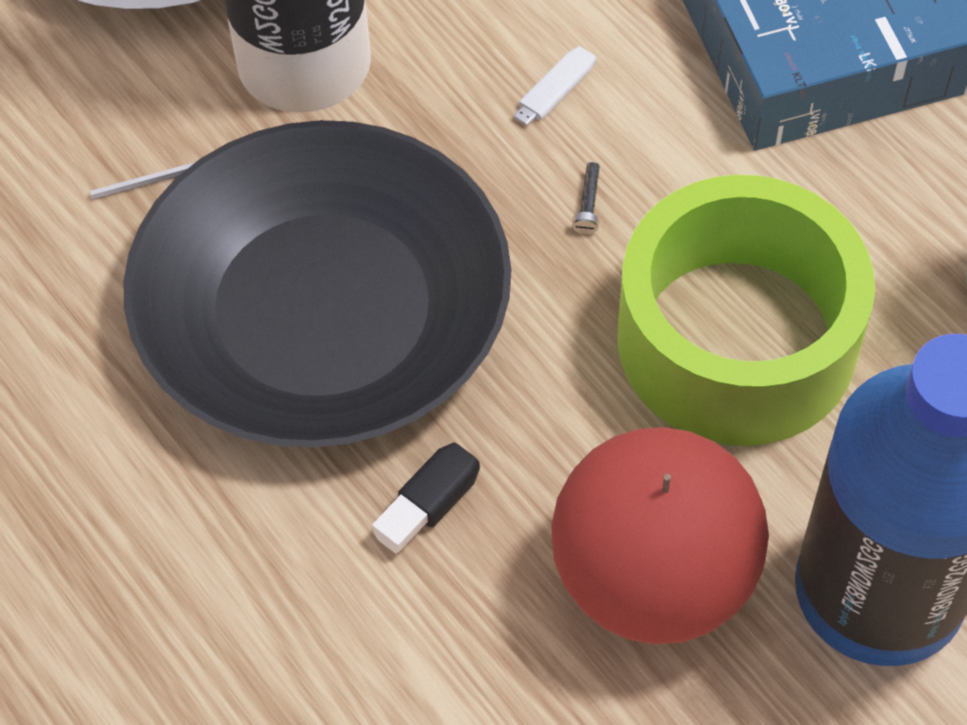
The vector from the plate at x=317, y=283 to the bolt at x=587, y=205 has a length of 0.12m.
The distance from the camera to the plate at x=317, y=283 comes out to 0.83m.
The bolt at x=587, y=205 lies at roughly 0.84m from the camera.
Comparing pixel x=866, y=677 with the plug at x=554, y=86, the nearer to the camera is pixel x=866, y=677.
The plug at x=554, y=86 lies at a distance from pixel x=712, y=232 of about 0.11m.
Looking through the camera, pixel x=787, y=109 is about 0.85m away.
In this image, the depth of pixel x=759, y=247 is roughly 0.83m.
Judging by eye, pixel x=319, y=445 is 0.77m from the camera.
